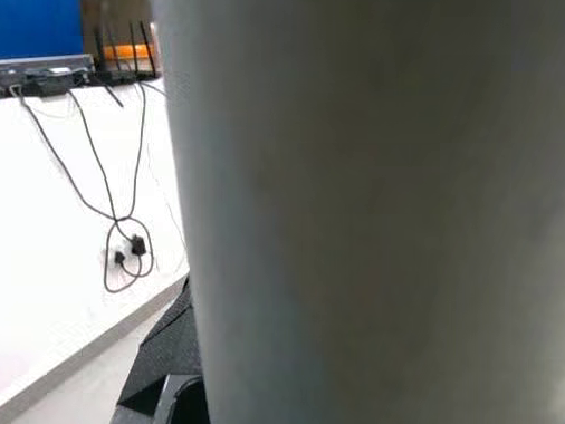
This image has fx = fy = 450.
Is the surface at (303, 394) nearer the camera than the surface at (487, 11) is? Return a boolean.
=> false
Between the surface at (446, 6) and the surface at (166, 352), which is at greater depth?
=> the surface at (166, 352)
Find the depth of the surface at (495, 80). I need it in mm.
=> 40 mm
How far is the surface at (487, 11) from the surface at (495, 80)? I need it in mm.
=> 6 mm
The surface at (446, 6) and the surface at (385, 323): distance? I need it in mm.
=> 34 mm
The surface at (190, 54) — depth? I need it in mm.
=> 48 mm
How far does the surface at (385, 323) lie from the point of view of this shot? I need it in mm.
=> 53 mm
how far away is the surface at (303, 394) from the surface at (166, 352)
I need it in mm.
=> 24 mm
